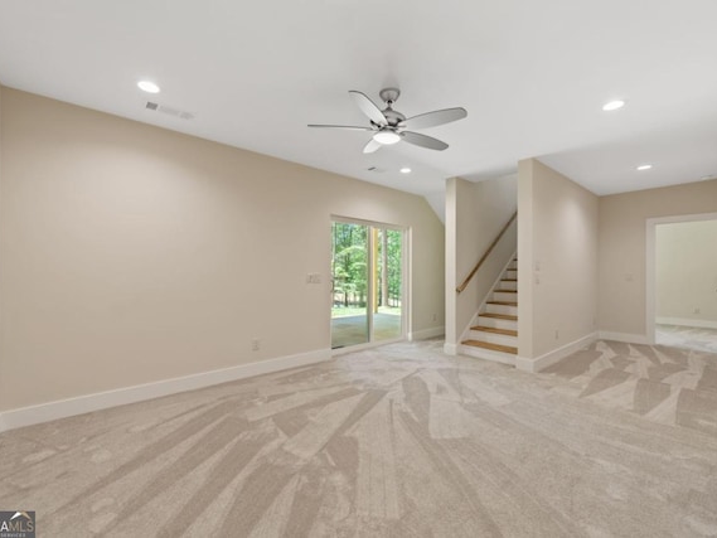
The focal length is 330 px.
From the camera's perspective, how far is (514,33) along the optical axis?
6.61 ft

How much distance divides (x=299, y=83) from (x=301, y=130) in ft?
2.82

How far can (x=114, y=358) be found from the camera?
311 centimetres

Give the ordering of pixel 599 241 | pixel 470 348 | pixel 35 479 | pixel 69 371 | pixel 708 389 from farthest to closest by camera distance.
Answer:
1. pixel 599 241
2. pixel 470 348
3. pixel 708 389
4. pixel 69 371
5. pixel 35 479

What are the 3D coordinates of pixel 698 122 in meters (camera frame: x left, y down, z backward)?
(-3.28, -1.41, -3.22)

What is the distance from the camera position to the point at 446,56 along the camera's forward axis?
2.23m

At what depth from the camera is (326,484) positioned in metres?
1.99

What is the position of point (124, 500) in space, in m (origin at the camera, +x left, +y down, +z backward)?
(1.30, 1.29, -1.84)

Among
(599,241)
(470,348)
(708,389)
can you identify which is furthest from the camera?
(599,241)

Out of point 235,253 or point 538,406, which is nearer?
point 538,406

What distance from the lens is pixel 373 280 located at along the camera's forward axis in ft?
18.7

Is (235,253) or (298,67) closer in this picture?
(298,67)

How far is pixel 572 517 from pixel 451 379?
220cm

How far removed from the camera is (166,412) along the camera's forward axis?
296cm

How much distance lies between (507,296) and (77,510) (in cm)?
584

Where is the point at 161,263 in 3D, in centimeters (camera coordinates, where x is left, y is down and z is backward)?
(200, -5, -339)

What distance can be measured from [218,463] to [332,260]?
3126mm

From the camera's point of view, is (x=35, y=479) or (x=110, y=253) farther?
(x=110, y=253)

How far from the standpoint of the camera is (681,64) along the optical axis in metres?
2.31

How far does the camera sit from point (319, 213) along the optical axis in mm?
4730

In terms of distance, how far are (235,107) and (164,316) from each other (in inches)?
85.0

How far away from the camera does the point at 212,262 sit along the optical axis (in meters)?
3.73

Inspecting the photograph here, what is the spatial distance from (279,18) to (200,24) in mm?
482
